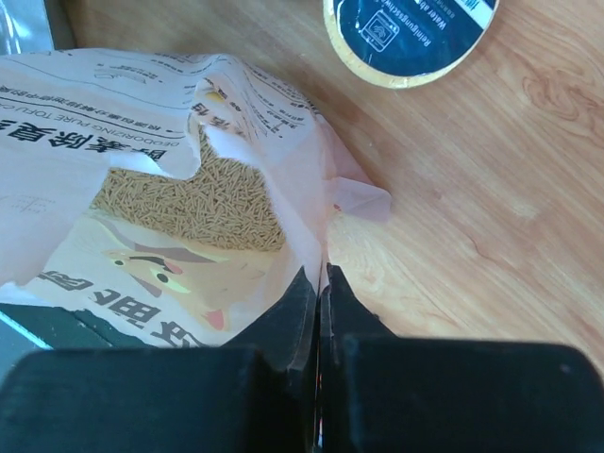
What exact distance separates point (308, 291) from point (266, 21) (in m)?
0.24

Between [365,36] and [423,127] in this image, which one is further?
[423,127]

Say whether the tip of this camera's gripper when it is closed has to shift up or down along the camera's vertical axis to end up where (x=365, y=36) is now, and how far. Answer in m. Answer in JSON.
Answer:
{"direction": "up", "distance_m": 0.133}

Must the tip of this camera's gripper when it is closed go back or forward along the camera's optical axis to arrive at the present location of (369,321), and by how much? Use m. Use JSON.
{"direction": "back", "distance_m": 0.059}

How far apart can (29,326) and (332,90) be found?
397mm

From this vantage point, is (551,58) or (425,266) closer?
(551,58)

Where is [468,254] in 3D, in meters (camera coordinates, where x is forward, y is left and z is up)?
(0.320, -0.134, -0.022)

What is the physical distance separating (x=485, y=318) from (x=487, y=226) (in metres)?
0.08

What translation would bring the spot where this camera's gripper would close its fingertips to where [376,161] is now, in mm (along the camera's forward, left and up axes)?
(160, -57, 67)

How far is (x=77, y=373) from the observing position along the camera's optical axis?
3.4 cm

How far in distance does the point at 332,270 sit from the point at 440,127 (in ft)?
0.66

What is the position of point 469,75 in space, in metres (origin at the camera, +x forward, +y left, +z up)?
(0.275, -0.117, 0.105)

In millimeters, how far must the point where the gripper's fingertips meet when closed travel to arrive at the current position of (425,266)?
209

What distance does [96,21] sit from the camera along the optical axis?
0.32 m

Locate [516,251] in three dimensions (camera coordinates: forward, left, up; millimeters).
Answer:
(311, -169, -20)

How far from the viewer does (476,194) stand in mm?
302

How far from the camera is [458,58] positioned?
0.784ft

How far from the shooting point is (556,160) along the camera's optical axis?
283mm

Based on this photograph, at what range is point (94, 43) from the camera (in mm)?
322

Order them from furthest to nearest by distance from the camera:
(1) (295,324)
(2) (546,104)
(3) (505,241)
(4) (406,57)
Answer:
(3) (505,241) > (2) (546,104) > (4) (406,57) > (1) (295,324)

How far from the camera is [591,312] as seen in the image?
0.32 metres

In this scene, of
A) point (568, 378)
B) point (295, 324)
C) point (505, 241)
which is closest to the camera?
point (568, 378)

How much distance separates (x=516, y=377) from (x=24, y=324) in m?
0.52

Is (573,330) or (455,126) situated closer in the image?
(455,126)

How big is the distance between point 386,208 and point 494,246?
0.09 metres

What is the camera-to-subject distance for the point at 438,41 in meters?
0.24

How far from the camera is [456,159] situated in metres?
0.30
